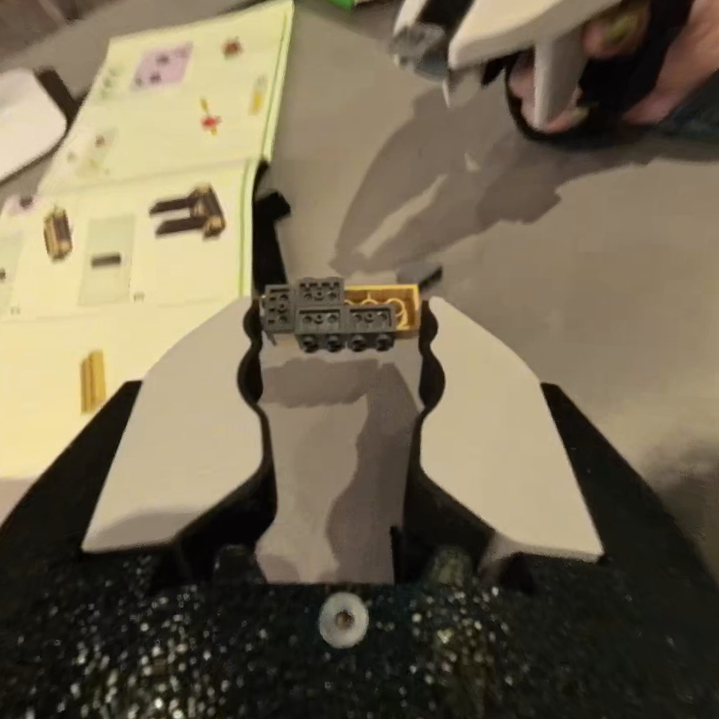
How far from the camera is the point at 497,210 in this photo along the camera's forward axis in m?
0.21

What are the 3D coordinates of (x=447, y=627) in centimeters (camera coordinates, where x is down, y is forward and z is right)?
(3.1, 5.2, 1.0)

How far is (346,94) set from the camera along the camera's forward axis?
0.908 ft

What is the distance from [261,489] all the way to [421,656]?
0.03 metres

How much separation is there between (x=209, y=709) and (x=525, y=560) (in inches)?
1.75

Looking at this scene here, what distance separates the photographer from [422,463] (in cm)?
7.6

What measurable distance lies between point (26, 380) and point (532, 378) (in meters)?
0.24

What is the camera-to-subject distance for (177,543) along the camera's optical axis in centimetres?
6.2

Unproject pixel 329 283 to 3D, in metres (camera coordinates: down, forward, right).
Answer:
(-0.026, 0.137, -0.010)

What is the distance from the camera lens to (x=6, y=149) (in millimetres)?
310

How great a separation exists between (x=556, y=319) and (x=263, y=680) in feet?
0.58

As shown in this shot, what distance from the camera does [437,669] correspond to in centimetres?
4.9

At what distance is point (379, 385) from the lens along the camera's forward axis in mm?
185

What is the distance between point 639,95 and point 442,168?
9.4 cm

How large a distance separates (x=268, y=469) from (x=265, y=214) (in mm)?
193

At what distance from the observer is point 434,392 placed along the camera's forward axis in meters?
0.10

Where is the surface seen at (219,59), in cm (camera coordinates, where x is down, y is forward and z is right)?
(-24.9, 32.0, -11.5)

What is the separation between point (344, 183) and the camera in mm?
241
